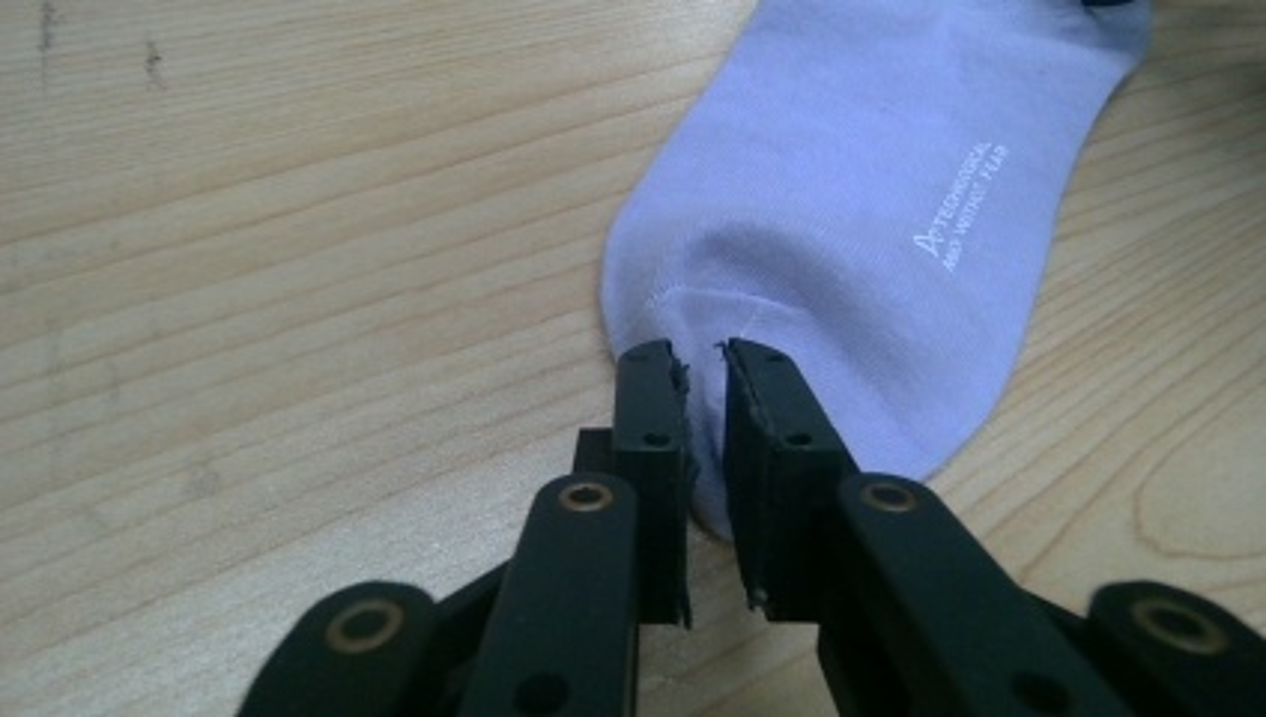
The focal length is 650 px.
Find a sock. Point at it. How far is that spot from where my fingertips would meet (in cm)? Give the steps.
Where the fingertips would meet: at (688, 401), depth ≈ 11.4 cm
Sock: at (831, 228), depth ≈ 12.4 cm
Ahead = object depth − fingertip depth = 12.4 − 11.4 = 1.0 cm
Right of the fingertips ≈ 2.8 cm
Down from the fingertips ≈ -3.2 cm
Distance = √(ahead² + right² + down²) = √(1.0² + 2.8² + (-3.2)²) = 4.4 cm
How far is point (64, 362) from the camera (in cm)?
11.2
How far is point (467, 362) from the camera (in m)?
0.118
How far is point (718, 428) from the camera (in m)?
0.095
